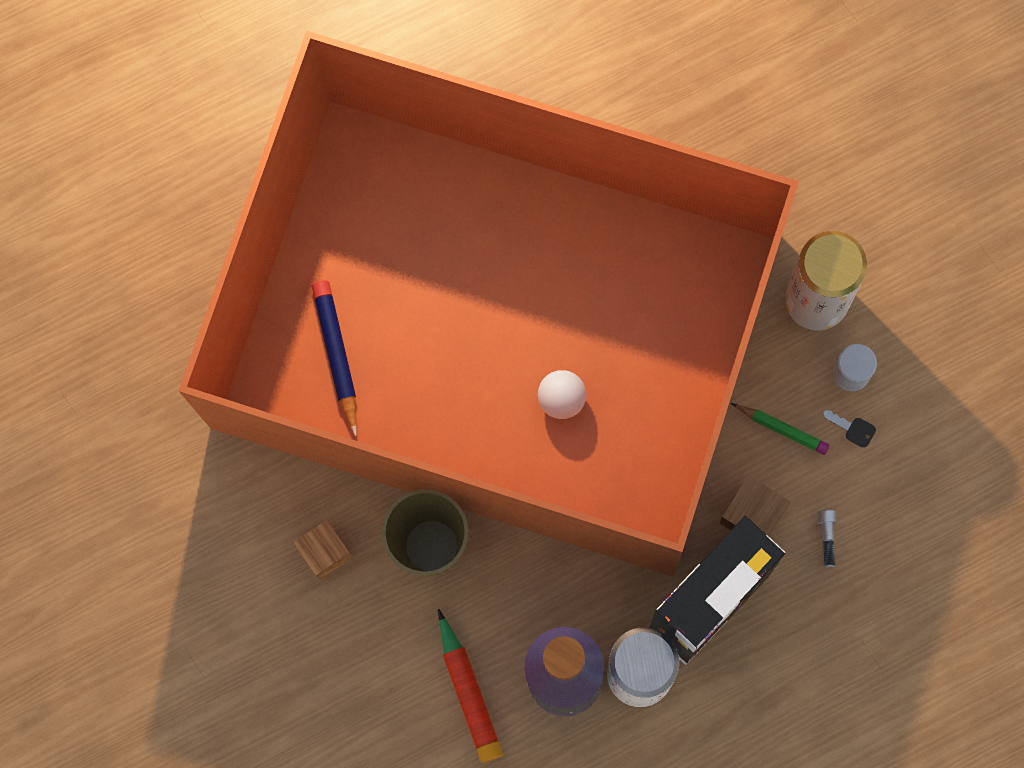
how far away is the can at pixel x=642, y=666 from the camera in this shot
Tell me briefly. Depth: 6.1 feet.
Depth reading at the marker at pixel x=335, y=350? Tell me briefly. The marker at pixel x=335, y=350 sits about 6.7 feet away.
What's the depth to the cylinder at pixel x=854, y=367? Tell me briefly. 6.6 feet, roughly.
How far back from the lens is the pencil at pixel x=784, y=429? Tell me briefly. Depth: 6.7 feet.
